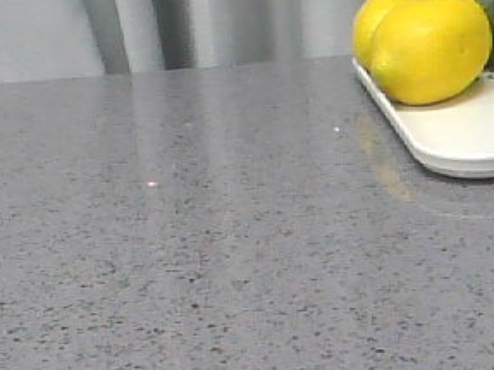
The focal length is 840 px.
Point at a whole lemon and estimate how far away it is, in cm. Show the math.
Pixel: (431, 43)
Edges: (372, 49), (489, 49)
Span in the image = 489 − 372 = 117 px
Real span ≈ 7.3 cm
Depth = focal length × real span / span in the image = 840 × 7.3 / 117 = 52.4 cm
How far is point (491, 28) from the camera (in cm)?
55.7
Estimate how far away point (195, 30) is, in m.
0.70
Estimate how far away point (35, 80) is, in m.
0.70
